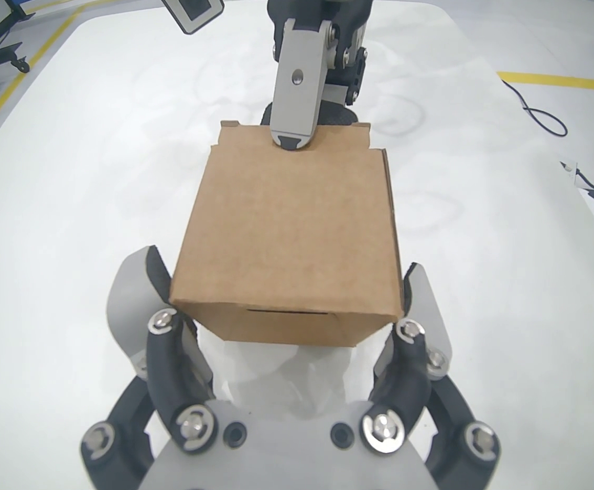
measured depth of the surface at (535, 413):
13.2 centimetres
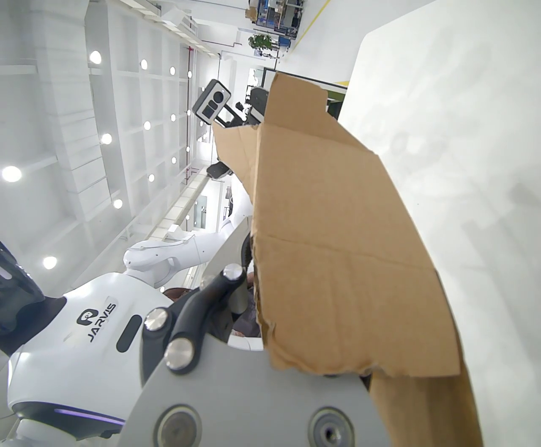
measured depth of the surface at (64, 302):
37.0 centimetres
